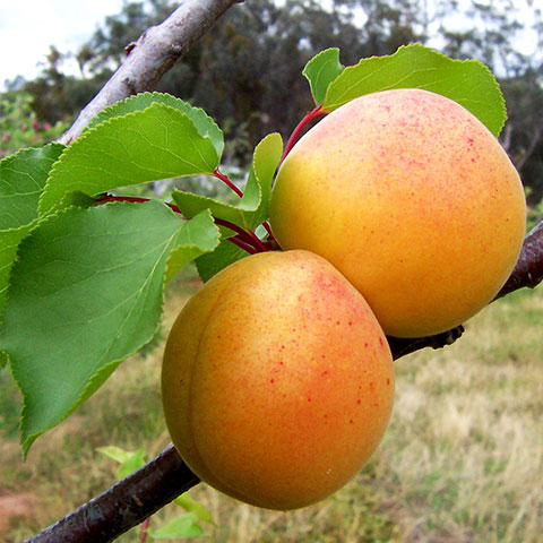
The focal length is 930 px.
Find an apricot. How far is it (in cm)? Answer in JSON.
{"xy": [277, 380], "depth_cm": 18.5}
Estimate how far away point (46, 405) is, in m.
0.17
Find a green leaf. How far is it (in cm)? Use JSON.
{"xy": [130, 154], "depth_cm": 19.2}
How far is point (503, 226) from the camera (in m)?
0.20
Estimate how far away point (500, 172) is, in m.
0.20
